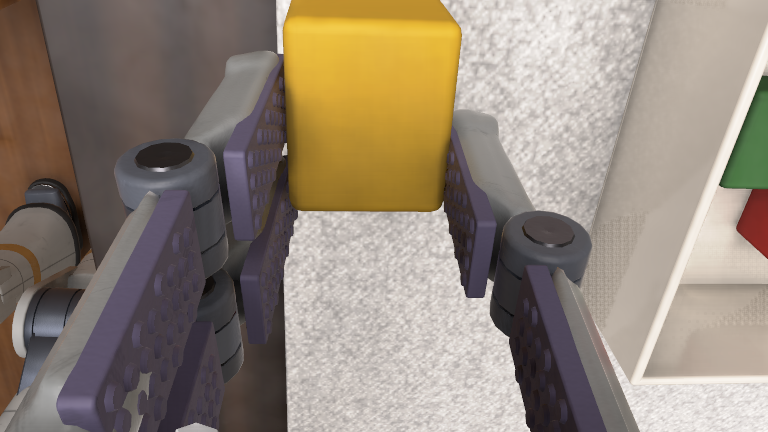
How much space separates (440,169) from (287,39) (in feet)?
0.141

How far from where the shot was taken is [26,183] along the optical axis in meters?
1.094

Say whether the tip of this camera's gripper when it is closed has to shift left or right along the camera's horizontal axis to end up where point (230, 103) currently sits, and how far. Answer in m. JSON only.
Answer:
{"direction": "left", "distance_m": 0.024}

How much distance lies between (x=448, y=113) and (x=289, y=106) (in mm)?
33

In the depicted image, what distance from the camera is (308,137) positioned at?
126 mm

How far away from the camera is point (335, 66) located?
0.119 meters

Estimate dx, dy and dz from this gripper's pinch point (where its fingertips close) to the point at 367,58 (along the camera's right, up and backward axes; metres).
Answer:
(0.001, 0.023, 0.014)

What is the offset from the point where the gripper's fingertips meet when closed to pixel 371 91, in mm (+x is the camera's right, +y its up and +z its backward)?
(2, 17, 10)

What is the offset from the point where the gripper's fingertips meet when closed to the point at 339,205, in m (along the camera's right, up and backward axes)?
(-0.006, -0.006, -0.003)

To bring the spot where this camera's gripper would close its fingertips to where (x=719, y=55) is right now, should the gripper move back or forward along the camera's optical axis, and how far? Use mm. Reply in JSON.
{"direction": "forward", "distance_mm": 86}

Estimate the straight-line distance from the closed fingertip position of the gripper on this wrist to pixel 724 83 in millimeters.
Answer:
157

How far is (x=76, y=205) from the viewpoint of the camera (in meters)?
1.125

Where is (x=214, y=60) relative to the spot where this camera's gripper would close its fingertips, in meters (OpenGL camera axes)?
(-0.072, 0.061, -0.133)

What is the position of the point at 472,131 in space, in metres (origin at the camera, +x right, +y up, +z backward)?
(0.020, 0.019, -0.132)

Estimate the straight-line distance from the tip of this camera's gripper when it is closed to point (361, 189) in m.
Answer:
0.003

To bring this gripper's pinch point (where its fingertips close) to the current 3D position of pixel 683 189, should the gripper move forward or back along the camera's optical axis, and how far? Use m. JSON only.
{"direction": "forward", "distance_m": 0.106}

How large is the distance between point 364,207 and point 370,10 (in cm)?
4.3

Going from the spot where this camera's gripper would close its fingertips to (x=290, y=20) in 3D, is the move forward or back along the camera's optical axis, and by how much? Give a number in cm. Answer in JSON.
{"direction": "back", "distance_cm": 1.7}

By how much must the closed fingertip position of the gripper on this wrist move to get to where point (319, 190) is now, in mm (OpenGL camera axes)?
(-10, -3, 0)

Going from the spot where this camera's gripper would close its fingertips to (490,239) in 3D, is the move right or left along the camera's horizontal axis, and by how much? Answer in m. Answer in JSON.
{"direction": "right", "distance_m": 0.023}
